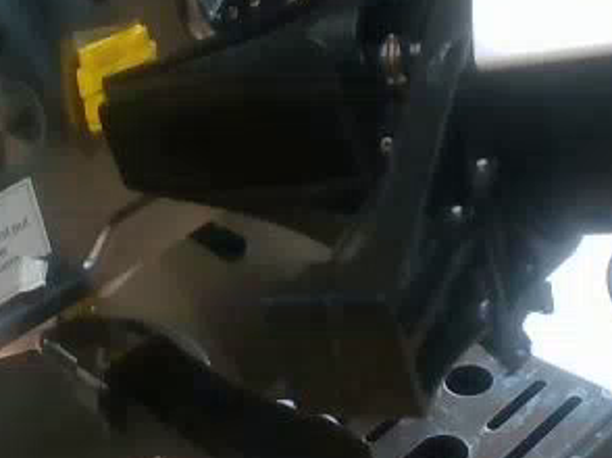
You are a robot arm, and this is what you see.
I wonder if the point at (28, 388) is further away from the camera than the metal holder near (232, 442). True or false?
True
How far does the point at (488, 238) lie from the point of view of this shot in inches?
8.8
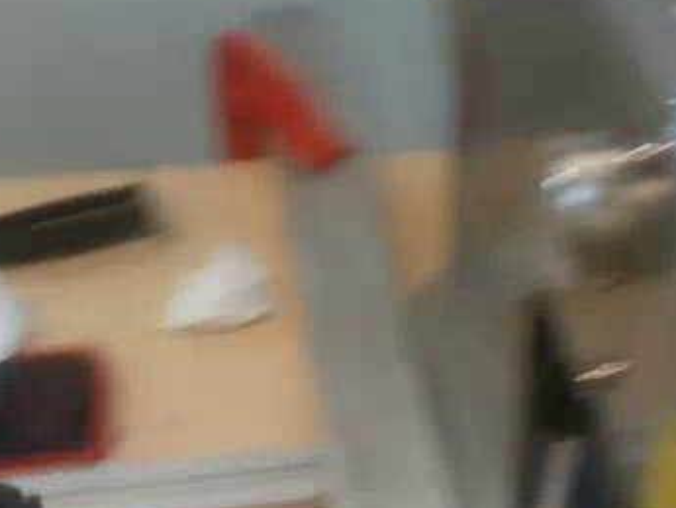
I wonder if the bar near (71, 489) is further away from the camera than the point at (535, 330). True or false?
True
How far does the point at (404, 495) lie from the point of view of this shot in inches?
19.6
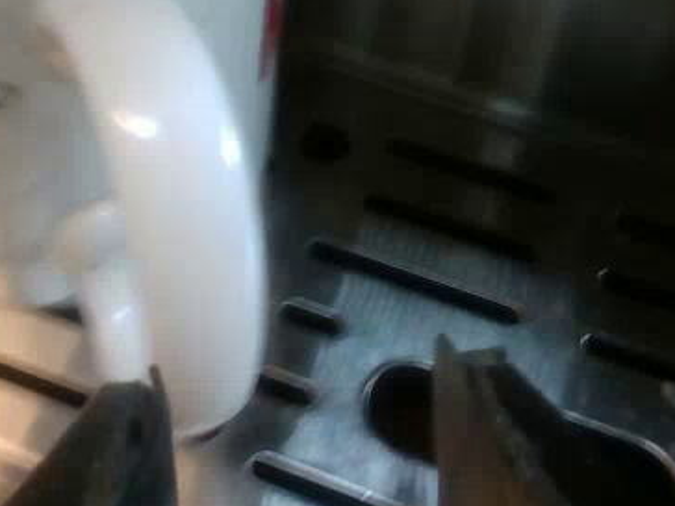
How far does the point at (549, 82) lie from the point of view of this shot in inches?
9.5
